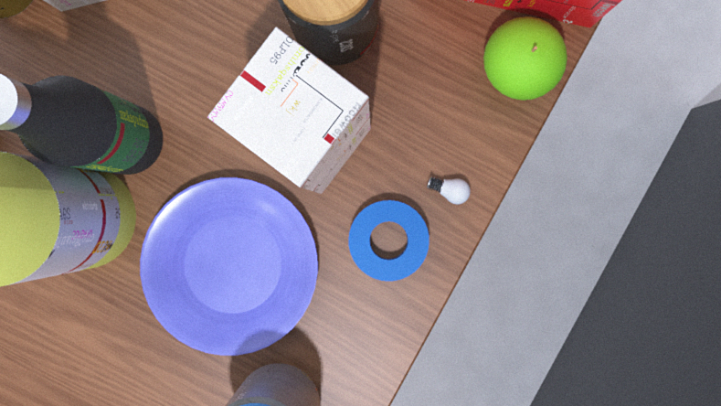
**Question:** If I'm looking through this camera, how far away is the bottle seen at (68, 122) (cm)? Number only.
**Answer:** 48.0

**Question:** I want to know how far the bulb seen at (450, 189) is from the camera. Use cm. Number only.
**Answer:** 62.4

**Question:** How far is the plate seen at (228, 266) from where the picture was taken (cm)? Number only.
**Answer:** 64.2

**Question:** please estimate depth for the spot at (308, 31)
Use cm. Number only.
**Answer:** 53.1

**Question:** Check if the spot at (467, 125) is closer to camera than the spot at (40, 146). Answer yes or no.
**Answer:** no

**Question:** Which one is more distant from the lens: the spot at (410, 397) or the spot at (269, 271)?
**Answer:** spot at (410, 397)

